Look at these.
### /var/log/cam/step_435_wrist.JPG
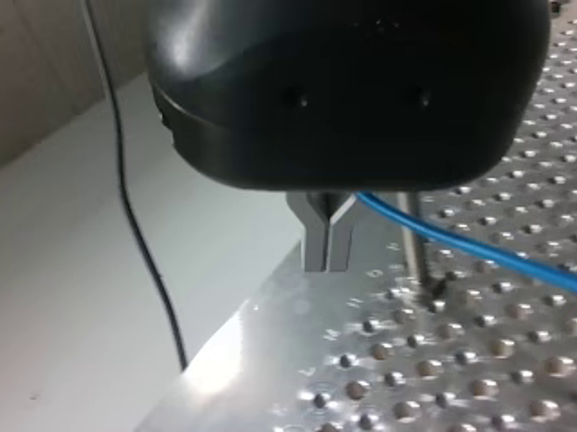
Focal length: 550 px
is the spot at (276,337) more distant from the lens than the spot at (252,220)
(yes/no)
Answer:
no
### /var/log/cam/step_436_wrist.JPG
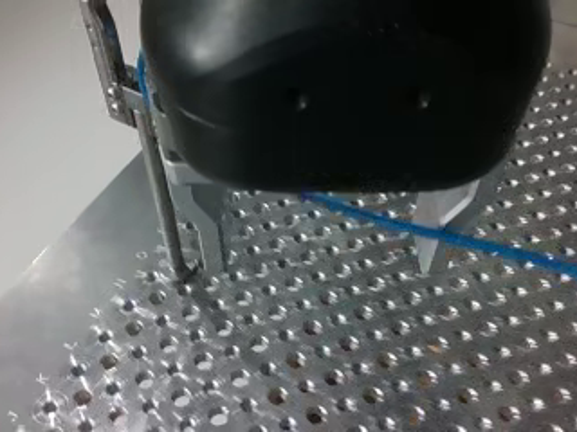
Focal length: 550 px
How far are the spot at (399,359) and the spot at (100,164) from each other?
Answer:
3.9 feet
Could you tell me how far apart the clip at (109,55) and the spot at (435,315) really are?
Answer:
0.6 feet
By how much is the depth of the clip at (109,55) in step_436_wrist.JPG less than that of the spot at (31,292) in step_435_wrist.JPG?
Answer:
4.4 feet
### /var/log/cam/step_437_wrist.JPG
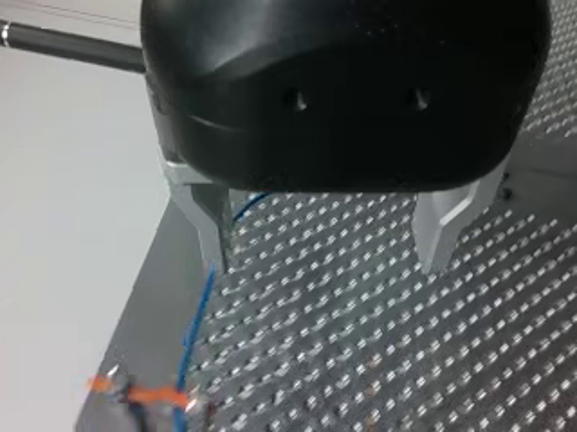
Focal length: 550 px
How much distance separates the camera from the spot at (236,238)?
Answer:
1.4 feet
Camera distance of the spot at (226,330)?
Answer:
1.2 feet
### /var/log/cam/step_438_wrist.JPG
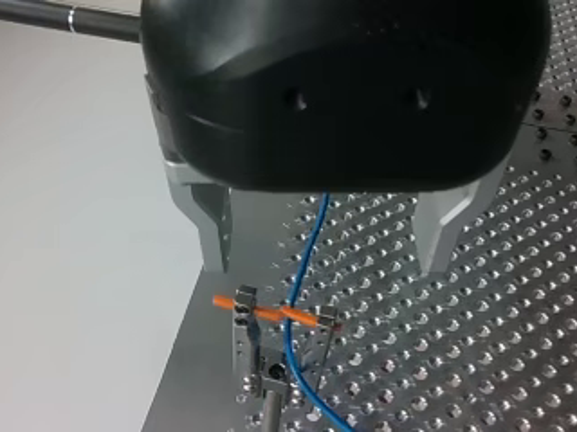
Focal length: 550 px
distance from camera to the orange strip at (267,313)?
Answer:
0.6 feet
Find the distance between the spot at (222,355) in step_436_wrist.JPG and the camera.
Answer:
0.9 feet
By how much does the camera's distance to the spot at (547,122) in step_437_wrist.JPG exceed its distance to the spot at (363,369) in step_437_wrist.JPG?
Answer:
0.7 feet
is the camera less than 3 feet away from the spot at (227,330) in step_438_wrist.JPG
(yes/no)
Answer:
yes
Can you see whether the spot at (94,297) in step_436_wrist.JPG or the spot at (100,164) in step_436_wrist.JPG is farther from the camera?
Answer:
the spot at (100,164) in step_436_wrist.JPG
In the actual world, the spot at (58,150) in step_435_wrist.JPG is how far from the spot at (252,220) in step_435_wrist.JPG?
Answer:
3.8 feet
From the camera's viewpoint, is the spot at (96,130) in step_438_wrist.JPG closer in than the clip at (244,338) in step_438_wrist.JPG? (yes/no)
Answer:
no
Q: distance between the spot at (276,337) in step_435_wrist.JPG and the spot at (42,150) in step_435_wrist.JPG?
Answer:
7.7 feet
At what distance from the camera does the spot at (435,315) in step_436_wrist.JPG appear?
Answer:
0.9 feet
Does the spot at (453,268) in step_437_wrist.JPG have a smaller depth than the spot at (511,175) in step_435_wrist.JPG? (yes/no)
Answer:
no
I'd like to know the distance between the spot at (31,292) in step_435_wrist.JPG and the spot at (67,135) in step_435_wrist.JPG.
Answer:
3.5 feet
